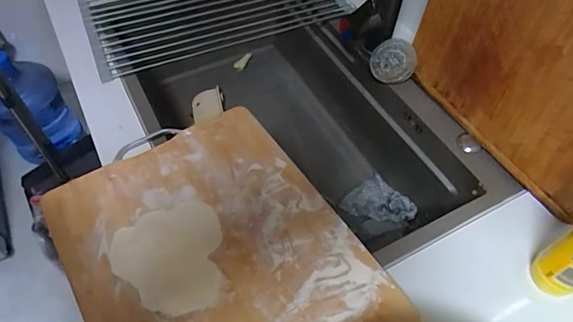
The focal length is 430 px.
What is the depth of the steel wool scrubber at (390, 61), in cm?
66.4
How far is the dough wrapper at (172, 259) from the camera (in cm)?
47.7
